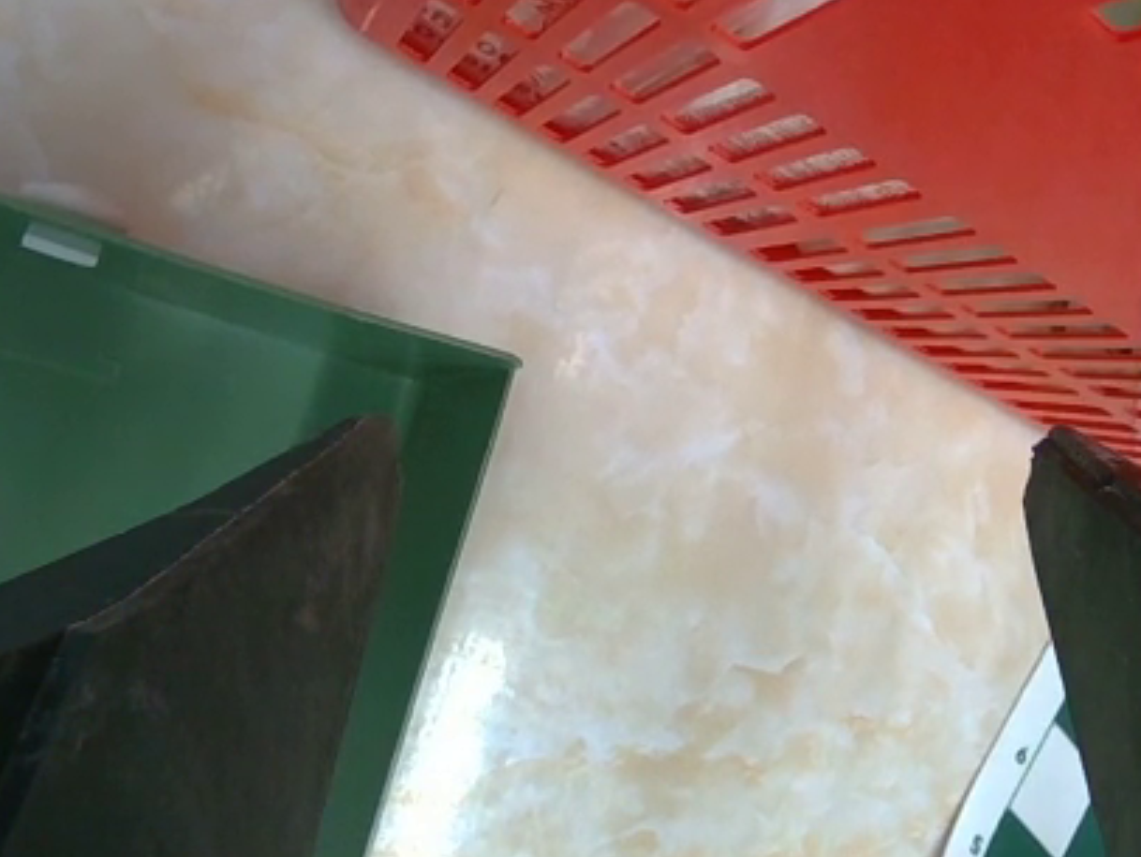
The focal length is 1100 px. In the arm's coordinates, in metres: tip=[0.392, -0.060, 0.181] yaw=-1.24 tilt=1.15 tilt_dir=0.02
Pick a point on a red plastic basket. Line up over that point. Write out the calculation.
Red plastic basket: at (979, 164)
Going straight down, the gripper lands at: (352, 482)
Offset right in the picture ~ 0.083 m
Offset up in the picture ~ 0.062 m
Picture right, in the arm's axes = (cos(yaw), sin(yaw)) = (cos(-1.24), sin(-1.24)) = (0.325, -0.946)
Picture up, in the arm's axes = (-sin(yaw), cos(yaw)) = (0.946, 0.325)
Move = offset right * picture right + offset up * picture up = 0.083 * (0.325, -0.946) + 0.062 * (0.946, 0.325) = (0.086, -0.058) m
New position = tip + move = (0.392, -0.060) + (0.086, -0.058) = (0.478, -0.118) m
Distance to move = sqrt(0.086**2 + (-0.058)**2) = 0.104 m
Lined up already (within 0.02 m)? 0.104 >= 0.02, so no
